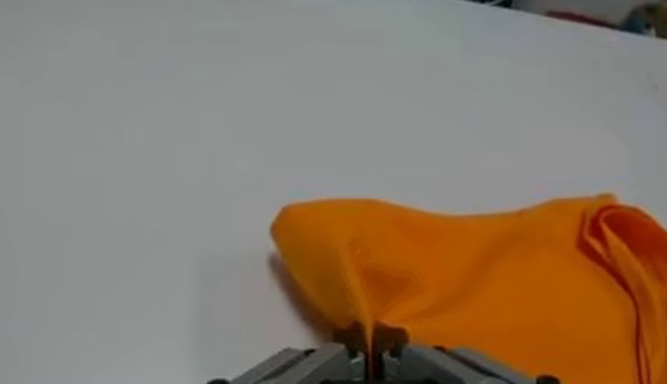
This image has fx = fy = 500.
depth of the spot at (348, 275)
[A] 14.7 cm
[B] 4.9 cm
[C] 25.5 cm
[D] 8.4 cm
=> C
What's the distance between the spot at (348, 275) and the cloth @ (491, 296)?
[A] 16.1 cm
[B] 4.3 cm
[C] 8.3 cm
[D] 2.2 cm
=> C
Length of the straight line joining the spot at (517, 5) and the spot at (596, 226)?
[A] 888.7 cm
[B] 199.5 cm
[C] 328.3 cm
[D] 540.1 cm
=> B
What's the camera depth reading for the spot at (537, 207)?
[A] 33.6 cm
[B] 52.6 cm
=> A
Depth of the spot at (517, 5) minus depth of the cloth @ (491, 296)?
[A] 386.2 cm
[B] 830.5 cm
[C] 83.5 cm
[D] 179.6 cm
=> D
quick q: the spot at (596, 226) farther from cam than the spot at (20, 289)?
[A] Yes
[B] No
=> A
